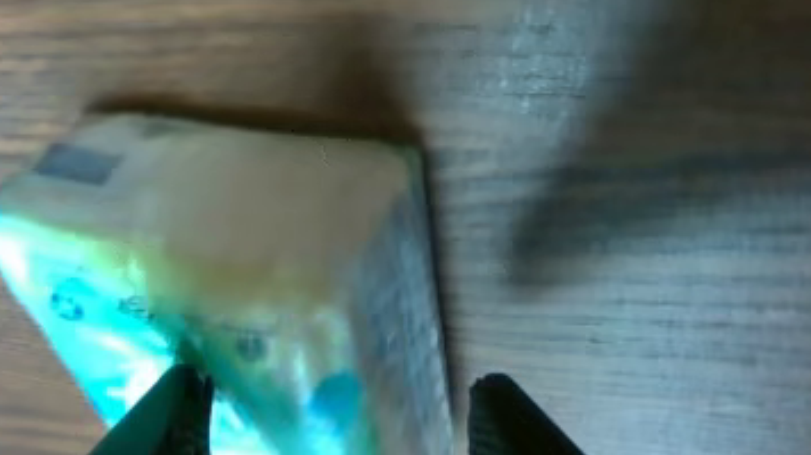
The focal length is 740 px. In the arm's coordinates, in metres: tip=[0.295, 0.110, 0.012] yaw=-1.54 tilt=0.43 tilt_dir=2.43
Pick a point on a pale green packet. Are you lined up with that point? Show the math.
Pale green packet: pixel (217, 242)
Where the gripper would land: (358, 409)
Error right in the image ≈ -0.016 m
Error up in the image ≈ 0.027 m
Image right, in the arm's axes = (cos(yaw), sin(yaw)) = (cos(-1.54), sin(-1.54)) = (0.031, -1.000)
Image up, in the arm's axes = (-sin(yaw), cos(yaw)) = (1.000, 0.031)
Move = error right × image right + error up × image up = -0.016 × (0.031, -1.000) + 0.027 × (1.000, 0.031) = (0.027, 0.017) m
New position = tip + move = (0.295, 0.110) + (0.027, 0.017) = (0.322, 0.127) m
Distance to move = √(0.027² + 0.017²) = 0.032 m
Lined up (within 0.02 m)? 0.032 ≥ 0.02, so no
